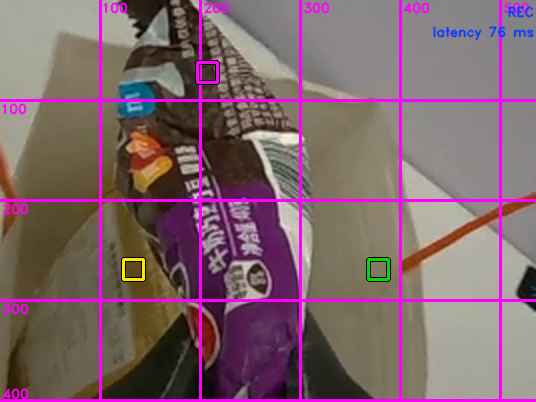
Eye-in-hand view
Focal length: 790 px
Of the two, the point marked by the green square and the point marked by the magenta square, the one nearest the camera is the point marked by the magenta square.
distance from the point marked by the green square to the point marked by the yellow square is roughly 9.2 cm
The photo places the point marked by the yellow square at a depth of 26.7 cm.
